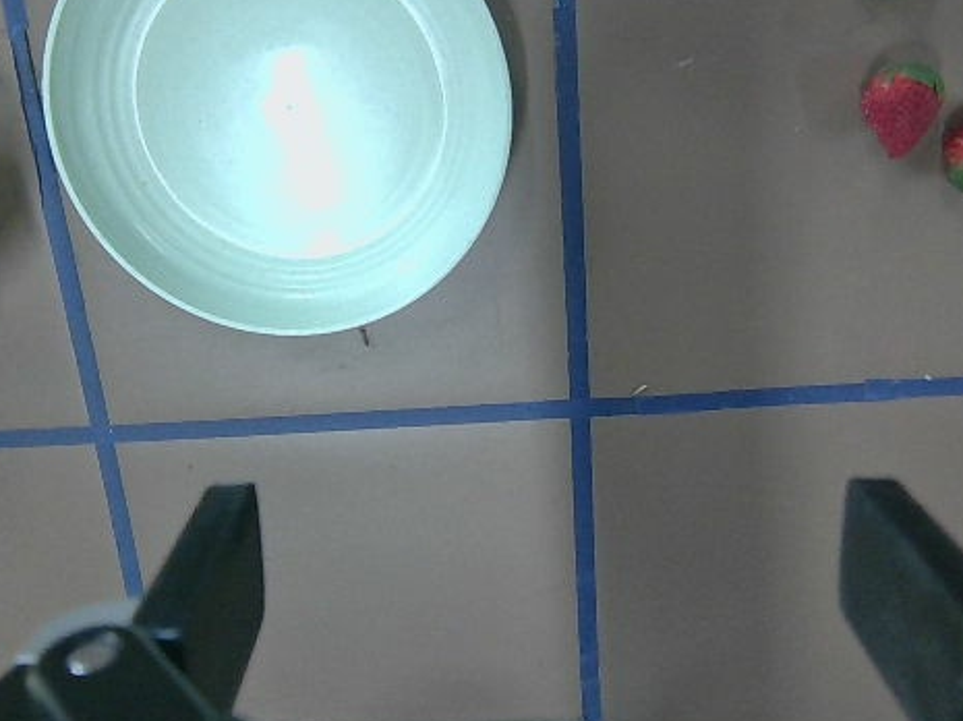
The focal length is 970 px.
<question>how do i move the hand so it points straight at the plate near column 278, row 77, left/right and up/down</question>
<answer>Left: 4.1 in, up: 2.5 in</answer>
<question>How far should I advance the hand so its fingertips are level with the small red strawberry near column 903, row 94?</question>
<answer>10.1 in</answer>
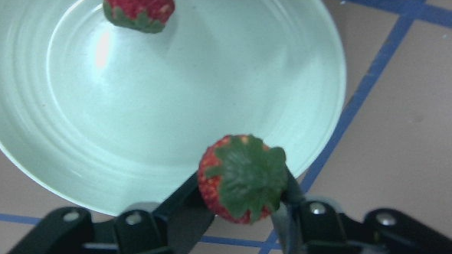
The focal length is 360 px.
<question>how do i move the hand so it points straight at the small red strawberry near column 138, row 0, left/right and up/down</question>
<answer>Left: 1.8 in, up: 3.1 in</answer>
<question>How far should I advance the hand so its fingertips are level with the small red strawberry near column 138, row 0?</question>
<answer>0.6 in</answer>
